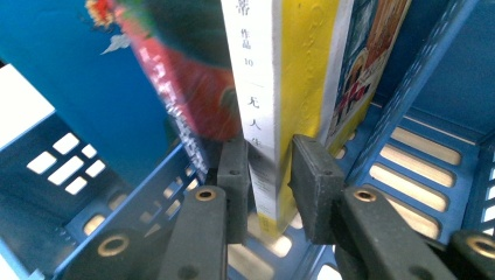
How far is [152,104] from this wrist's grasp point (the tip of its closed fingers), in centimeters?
9.0

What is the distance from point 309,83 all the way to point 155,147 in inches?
4.90

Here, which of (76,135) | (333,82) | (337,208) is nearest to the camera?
(337,208)

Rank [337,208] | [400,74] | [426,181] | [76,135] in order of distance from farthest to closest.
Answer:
[400,74] → [426,181] → [76,135] → [337,208]

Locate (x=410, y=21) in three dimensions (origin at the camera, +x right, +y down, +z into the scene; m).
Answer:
(0.125, -0.091, 0.193)

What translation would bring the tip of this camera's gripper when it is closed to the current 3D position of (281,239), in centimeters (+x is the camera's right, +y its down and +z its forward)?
(1.6, 6.6, 7.2)

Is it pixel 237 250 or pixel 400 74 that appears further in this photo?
pixel 400 74

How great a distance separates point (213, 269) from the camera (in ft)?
0.152

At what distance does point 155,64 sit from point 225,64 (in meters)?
0.022

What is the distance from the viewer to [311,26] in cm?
8.4

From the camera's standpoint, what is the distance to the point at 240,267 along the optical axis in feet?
0.576

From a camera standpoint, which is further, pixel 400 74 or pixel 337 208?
pixel 400 74

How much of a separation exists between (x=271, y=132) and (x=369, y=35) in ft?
0.318

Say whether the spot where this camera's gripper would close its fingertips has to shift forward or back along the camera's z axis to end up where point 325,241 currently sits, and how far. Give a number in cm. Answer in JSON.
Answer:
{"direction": "back", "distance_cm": 3.3}

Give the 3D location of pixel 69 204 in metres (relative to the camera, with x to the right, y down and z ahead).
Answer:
(-0.134, 0.049, 0.190)

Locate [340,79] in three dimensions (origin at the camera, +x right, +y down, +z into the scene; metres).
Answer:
(0.049, -0.031, 0.133)

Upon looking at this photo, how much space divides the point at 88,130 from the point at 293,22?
12.4cm

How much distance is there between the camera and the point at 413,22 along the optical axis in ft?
0.634

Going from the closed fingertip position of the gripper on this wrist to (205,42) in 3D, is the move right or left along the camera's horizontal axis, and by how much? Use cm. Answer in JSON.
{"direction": "left", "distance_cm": 2.2}

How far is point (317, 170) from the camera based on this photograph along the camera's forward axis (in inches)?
2.94

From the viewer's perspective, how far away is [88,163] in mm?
187

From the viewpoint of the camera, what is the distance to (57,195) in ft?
0.586

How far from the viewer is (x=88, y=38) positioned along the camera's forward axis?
0.117 metres

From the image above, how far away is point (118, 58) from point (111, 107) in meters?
0.029

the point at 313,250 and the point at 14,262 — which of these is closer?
the point at 14,262

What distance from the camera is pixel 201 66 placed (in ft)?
0.272

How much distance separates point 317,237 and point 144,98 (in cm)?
12.7
